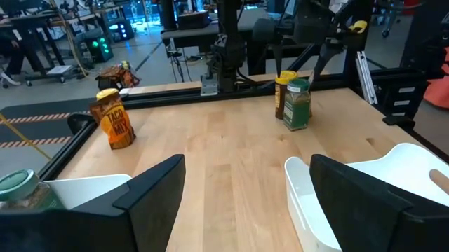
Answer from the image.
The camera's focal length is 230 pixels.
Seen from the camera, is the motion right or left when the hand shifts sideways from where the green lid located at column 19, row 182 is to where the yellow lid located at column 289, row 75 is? Right.
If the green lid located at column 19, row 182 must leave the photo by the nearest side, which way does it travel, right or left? Left.
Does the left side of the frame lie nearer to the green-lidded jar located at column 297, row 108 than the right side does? No.
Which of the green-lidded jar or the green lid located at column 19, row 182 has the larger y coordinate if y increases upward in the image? The green-lidded jar.
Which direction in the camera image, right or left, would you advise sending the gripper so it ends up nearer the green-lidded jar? Right.
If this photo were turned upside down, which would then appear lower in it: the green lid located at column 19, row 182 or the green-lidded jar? The green-lidded jar.
